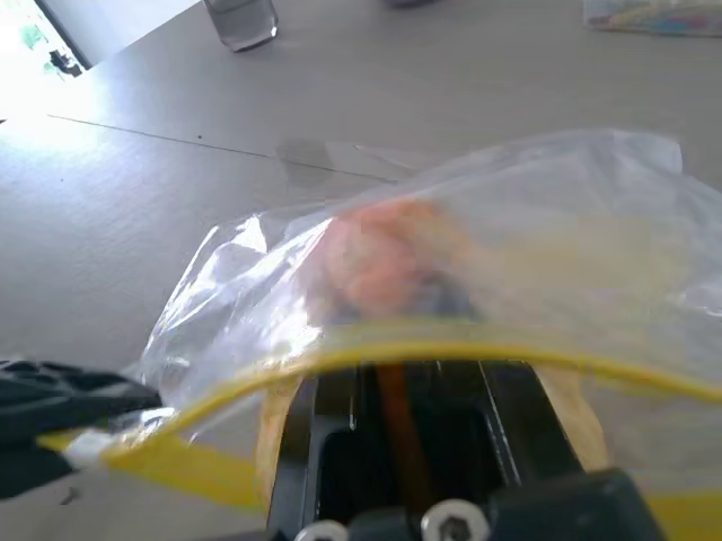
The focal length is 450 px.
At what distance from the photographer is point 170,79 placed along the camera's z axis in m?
0.447

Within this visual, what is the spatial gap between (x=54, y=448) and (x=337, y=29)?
1.402ft

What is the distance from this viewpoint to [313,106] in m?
0.325

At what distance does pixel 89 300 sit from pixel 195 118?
0.193 meters

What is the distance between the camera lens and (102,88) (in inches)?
19.11

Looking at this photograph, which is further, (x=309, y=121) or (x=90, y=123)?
(x=90, y=123)

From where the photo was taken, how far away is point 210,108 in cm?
37.3

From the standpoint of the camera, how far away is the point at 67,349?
213mm

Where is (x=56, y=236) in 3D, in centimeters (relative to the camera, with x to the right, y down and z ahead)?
(-19.9, -2.2, 29.1)

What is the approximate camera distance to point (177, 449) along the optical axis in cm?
9.4

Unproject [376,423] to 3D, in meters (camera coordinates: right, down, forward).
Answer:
(0.003, 0.022, 0.062)

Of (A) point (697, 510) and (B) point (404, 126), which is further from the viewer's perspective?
(B) point (404, 126)

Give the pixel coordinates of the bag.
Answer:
[542,225]

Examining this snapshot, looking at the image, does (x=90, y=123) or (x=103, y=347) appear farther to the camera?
(x=90, y=123)

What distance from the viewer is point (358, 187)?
9.44 inches

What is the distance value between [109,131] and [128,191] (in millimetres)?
129

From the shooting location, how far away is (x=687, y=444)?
12.1 cm

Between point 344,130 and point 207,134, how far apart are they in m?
0.119
